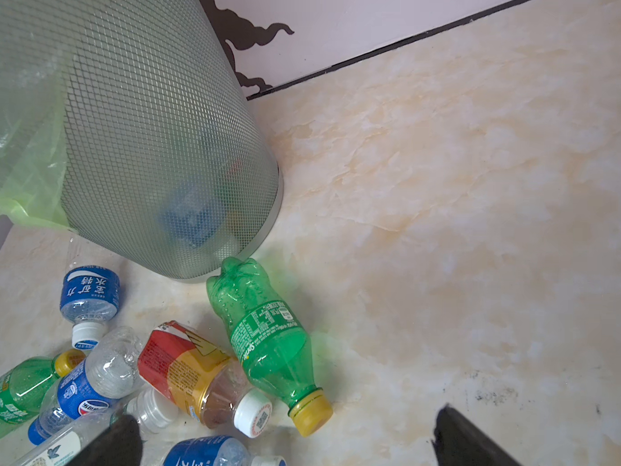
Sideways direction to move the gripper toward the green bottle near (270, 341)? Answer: Left.
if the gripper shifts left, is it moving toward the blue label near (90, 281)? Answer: Yes.
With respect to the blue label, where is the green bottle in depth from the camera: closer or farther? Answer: Closer.
